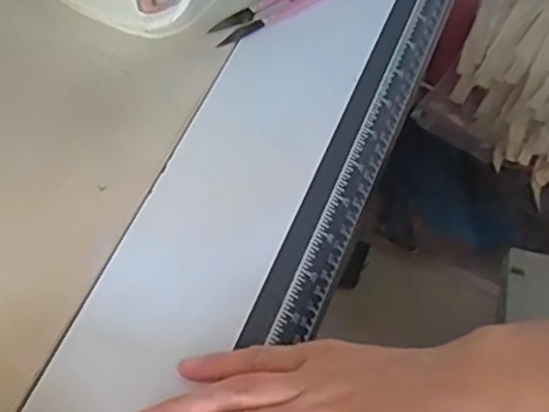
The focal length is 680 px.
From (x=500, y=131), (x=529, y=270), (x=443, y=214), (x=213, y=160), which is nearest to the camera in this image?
(x=213, y=160)

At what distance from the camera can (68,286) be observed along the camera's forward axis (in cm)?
35.5

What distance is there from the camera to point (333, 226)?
390 mm

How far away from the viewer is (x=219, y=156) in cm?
40.0

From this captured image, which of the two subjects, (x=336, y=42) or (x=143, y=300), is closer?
(x=143, y=300)

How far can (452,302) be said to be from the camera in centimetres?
110.9

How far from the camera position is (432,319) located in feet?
3.63

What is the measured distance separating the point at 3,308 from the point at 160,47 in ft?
0.65

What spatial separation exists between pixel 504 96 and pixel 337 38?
0.34 meters

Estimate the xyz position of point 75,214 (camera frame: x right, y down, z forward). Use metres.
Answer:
(-0.113, 0.005, 0.378)

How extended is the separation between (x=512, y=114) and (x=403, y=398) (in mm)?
497

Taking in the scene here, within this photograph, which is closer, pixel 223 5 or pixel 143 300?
pixel 143 300

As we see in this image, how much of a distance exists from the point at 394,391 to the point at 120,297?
14.3cm

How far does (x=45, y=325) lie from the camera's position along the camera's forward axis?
1.129 ft

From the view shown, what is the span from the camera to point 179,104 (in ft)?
1.39

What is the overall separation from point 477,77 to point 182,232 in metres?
0.48

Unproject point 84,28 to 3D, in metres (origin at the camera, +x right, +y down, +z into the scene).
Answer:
(-0.129, -0.121, 0.452)

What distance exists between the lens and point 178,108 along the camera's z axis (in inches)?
16.62

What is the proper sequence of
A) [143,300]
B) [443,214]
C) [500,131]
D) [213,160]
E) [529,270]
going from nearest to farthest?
1. [143,300]
2. [213,160]
3. [529,270]
4. [500,131]
5. [443,214]

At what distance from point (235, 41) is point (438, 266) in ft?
2.48

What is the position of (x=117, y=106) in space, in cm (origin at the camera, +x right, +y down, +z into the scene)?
(-9.8, -6.2, 42.0)

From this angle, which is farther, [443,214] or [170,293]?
[443,214]

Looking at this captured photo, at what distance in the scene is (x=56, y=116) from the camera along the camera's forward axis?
41.4 centimetres
